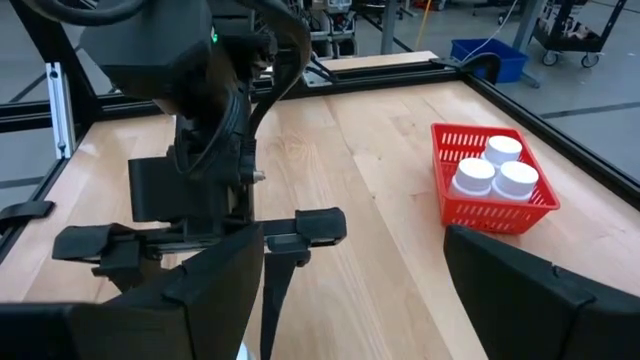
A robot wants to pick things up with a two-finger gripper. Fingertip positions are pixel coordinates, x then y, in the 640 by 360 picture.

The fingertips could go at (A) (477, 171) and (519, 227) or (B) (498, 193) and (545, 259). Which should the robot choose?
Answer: A

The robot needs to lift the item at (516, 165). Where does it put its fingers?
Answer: [[412, 173], [451, 171]]

